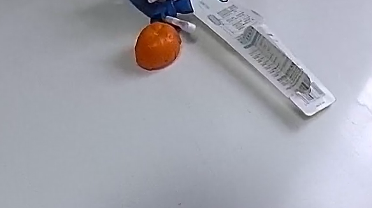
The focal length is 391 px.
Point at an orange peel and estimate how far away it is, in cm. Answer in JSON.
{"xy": [156, 46], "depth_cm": 33.1}
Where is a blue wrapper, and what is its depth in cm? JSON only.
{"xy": [158, 7], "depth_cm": 37.5}
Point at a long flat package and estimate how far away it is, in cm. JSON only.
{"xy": [264, 51], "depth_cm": 33.9}
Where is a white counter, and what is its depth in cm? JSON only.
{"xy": [17, 149], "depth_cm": 28.9}
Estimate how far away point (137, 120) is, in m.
0.31
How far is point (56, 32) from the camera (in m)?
0.38
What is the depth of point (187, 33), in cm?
38.0
